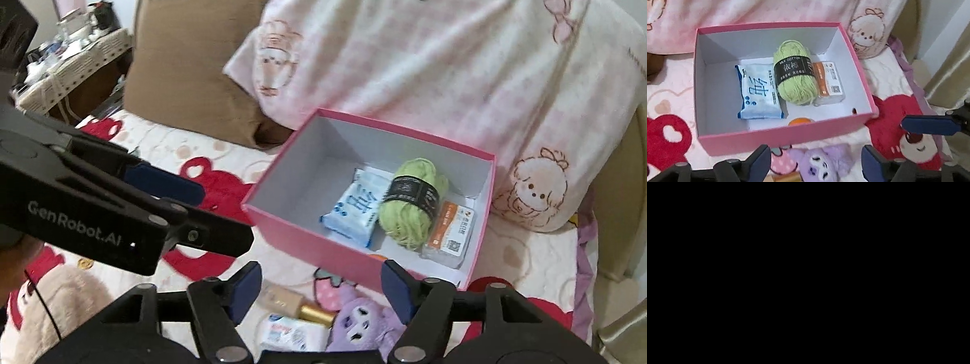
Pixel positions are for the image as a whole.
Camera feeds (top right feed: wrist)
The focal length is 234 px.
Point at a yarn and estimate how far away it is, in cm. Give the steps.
Position in the image: (794, 80)
Edges: (775, 77), (812, 69)
Apparent size = √((812 − 775)² + (77 − 69)²) = 38 px
Physical size ≈ 7.0 cm
Distance from the camera = focal length × physical size / apparent size = 234 × 7.0 / 38 = 43.1 cm
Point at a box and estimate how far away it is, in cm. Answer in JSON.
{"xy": [780, 138], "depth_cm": 36.0}
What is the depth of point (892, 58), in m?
0.588
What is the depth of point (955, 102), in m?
0.749
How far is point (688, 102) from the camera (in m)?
0.406
